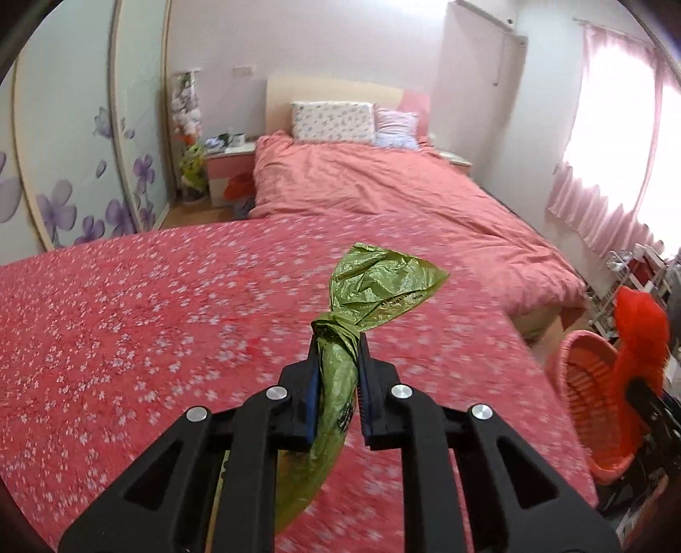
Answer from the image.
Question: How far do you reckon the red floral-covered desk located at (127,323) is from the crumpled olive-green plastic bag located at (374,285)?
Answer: Approximately 29.3 centimetres.

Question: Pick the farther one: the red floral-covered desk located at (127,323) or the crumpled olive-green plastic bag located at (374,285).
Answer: The red floral-covered desk lies farther out.

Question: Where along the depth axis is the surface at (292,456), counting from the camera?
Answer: The surface at (292,456) sits about 7.7 centimetres away.

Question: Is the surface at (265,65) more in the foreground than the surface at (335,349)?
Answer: no

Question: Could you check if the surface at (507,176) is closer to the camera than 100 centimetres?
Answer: no

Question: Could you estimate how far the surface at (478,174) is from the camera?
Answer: 272.1 centimetres, roughly.

